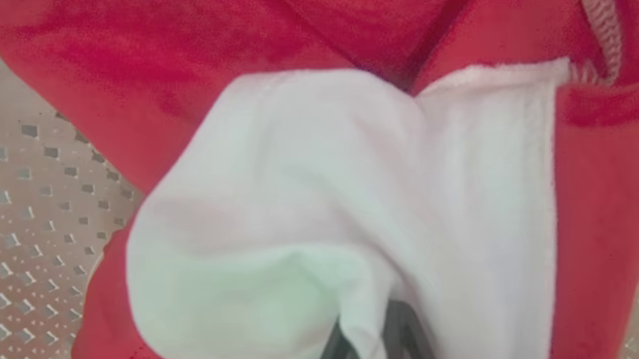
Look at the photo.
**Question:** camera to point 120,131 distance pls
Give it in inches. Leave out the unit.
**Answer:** 5.1

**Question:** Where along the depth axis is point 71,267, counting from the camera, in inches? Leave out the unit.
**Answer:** 8.8

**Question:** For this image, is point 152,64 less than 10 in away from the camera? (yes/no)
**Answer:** Yes.

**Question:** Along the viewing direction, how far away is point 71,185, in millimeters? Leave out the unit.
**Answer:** 210

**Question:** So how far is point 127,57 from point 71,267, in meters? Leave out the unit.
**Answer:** 0.133

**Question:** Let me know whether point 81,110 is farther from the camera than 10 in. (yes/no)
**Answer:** No.

